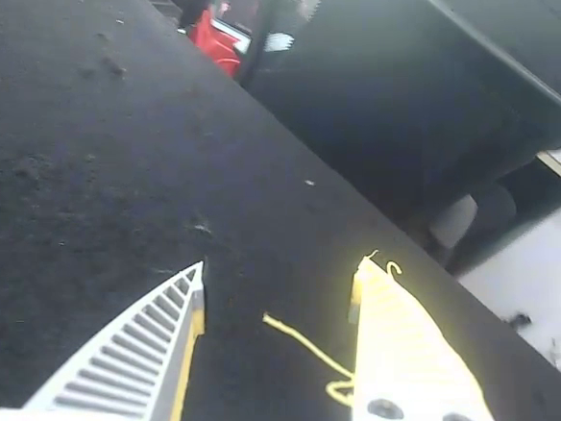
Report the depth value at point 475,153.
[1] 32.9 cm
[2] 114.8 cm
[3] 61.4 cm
[3]

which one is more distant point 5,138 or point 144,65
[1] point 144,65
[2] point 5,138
[1]

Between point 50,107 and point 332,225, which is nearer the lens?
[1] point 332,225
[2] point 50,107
[2]

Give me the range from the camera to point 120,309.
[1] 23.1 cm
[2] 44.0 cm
[1]

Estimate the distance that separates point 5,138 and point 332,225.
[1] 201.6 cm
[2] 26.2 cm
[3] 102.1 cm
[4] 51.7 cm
[2]

